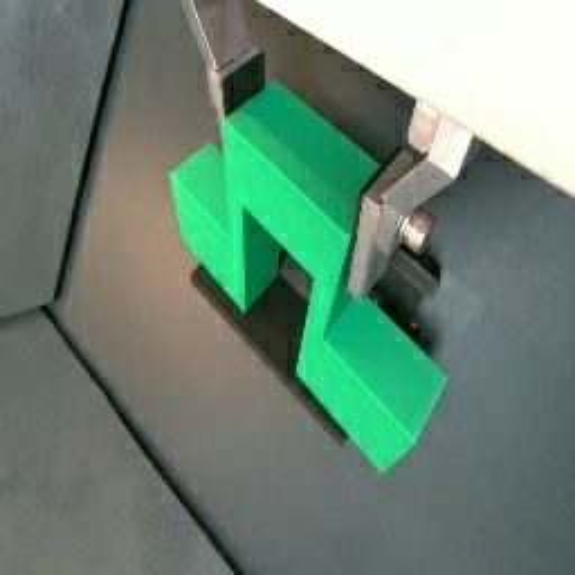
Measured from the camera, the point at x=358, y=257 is 12 cm away.
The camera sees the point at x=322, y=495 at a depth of 24 cm.
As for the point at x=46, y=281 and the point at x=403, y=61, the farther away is the point at x=46, y=281.
